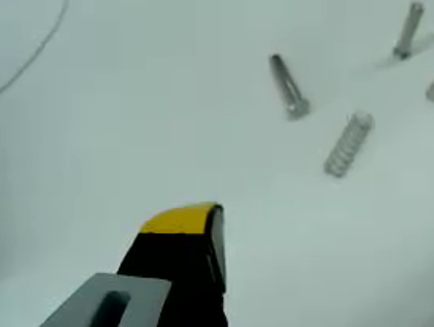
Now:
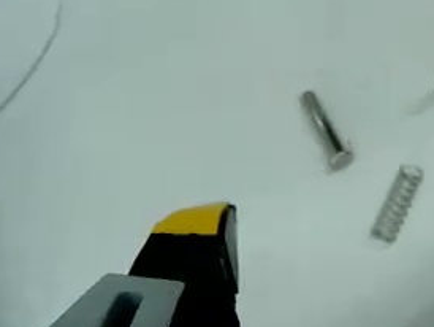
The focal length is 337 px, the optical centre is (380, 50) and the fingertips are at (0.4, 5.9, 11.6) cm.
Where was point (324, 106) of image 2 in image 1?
[288, 67]
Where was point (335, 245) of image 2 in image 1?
[293, 184]
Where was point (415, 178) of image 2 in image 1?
[366, 124]
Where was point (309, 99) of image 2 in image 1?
[276, 61]
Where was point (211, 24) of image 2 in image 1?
[198, 5]
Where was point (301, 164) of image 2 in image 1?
[266, 112]
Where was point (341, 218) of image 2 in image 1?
[296, 158]
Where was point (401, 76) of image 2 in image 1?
[360, 44]
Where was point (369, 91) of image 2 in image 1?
[330, 55]
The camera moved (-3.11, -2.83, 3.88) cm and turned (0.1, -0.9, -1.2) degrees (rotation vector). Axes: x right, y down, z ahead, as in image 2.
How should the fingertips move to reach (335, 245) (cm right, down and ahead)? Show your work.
In image 1: (293, 184)
Lens distortion: too large to triangulate
Estimated depth ≈ 17.0 cm
Right of the camera ≈ -2.6 cm
Down from the camera ≈ 11.2 cm
From the fingertips = (right, down, depth) - fingertips = (-2.6, 11.2, 17.0) - (0.4, 5.9, 11.6) = (-3.0, 5.3, 5.4) cm
Between the fingers? no
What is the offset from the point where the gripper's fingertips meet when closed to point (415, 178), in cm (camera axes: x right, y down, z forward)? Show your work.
In image 1: (366, 124)
Lens distortion: too large to triangulate
Estimated depth ≈ 21.3 cm
Right of the camera ≈ 2.4 cm
Down from the camera ≈ 8.5 cm
From the fingertips = (right, down, depth) - fingertips = (2.4, 8.5, 21.3) - (0.4, 5.9, 11.6) = (2.0, 2.6, 9.7) cm
Between the fingers? no
